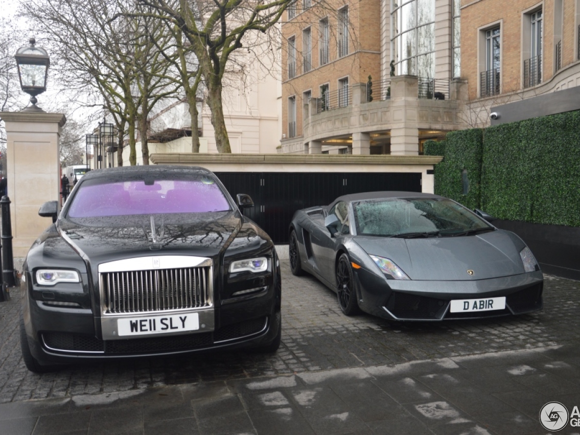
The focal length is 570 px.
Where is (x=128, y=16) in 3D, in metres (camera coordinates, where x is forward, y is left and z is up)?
(14.25, 4.07, 5.07)

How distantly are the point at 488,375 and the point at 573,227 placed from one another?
5.26 m

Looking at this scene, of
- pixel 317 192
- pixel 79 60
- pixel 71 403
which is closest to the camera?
pixel 71 403

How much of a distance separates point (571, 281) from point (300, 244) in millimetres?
4084

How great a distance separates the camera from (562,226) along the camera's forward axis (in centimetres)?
896

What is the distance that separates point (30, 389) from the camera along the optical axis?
423cm

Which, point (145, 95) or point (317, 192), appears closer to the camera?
point (317, 192)

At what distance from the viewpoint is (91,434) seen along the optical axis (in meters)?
3.45

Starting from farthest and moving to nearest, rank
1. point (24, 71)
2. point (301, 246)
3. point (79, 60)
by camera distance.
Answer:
point (79, 60)
point (24, 71)
point (301, 246)

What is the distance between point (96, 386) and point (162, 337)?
69 centimetres

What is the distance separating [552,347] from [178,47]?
18620 millimetres

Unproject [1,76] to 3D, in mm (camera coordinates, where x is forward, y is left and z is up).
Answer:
(38950, 19874, 9690)

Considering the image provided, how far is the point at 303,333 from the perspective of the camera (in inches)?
228

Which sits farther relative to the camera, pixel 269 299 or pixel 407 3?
pixel 407 3

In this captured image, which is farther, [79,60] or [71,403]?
[79,60]

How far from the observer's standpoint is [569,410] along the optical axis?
12.1 feet

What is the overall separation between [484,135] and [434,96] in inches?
651

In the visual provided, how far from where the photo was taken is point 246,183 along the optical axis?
12.2 metres

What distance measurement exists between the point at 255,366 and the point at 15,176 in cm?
765

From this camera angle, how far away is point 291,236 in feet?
30.9

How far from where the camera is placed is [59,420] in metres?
3.66

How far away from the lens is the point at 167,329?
13.5 feet

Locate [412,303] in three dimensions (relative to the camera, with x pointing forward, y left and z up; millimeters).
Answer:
(5564, -1204, -843)
